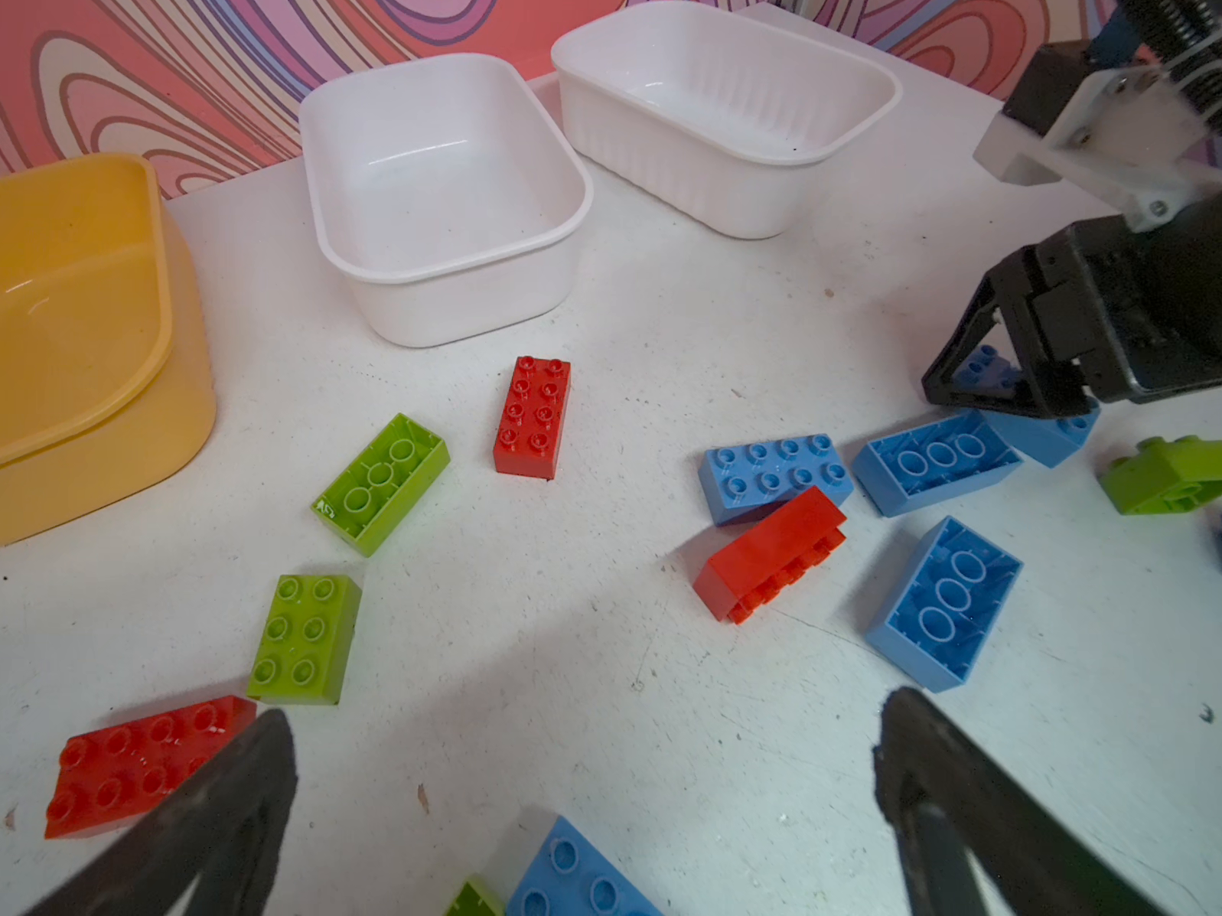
After the wrist spins the camera half a turn around its viewing axis, where would the blue brick at pixel [929, 630] be relative to the green lego at pixel [367, 500]: right or left?
a) left b) right
a
If this photo were rotated a quarter turn clockwise, would the blue brick at pixel [929, 630] end up below or above the green lego at pixel [367, 500]?
a) below b) above
a
If an object at the centre and the green brick at pixel [317, 604] were listed from right to left, would the green brick at pixel [317, 604] be listed before or after the centre object?
a) before b) after
b
